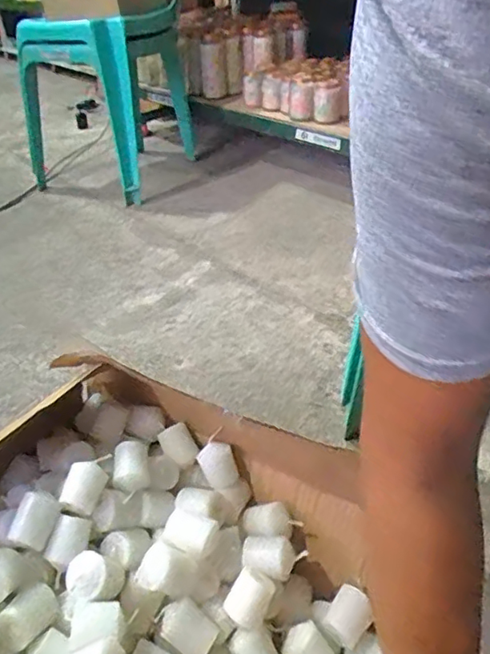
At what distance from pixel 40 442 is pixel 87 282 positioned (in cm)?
66.1

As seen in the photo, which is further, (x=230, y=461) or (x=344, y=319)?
(x=344, y=319)

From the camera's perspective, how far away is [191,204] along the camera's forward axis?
1585 millimetres

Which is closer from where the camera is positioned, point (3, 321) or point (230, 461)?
point (230, 461)

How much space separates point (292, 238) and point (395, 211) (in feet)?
3.67

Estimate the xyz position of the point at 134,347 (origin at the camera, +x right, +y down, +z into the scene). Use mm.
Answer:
(-202, 36, 1020)

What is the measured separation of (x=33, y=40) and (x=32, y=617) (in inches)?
61.65

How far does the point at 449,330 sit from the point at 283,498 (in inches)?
16.43

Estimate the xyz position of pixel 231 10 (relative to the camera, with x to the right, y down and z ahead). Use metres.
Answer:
(-0.048, -1.191, 2.016)

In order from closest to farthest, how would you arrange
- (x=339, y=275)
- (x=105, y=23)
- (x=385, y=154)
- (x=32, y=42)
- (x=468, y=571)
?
(x=385, y=154) → (x=468, y=571) → (x=339, y=275) → (x=105, y=23) → (x=32, y=42)

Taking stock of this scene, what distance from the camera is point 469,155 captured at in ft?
0.62

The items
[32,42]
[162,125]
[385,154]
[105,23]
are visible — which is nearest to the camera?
[385,154]

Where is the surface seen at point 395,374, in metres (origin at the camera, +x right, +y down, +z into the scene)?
(0.090, 0.028, 0.351)

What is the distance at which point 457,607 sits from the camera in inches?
13.76

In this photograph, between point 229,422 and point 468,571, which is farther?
point 229,422

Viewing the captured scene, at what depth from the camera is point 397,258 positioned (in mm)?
240

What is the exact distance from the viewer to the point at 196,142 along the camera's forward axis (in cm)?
180.5

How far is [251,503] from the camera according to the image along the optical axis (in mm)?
639

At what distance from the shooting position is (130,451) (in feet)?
1.96

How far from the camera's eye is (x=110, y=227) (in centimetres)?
147.0

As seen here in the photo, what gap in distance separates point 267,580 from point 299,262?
31.02 inches

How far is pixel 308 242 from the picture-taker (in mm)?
1302

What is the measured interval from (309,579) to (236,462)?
136 mm
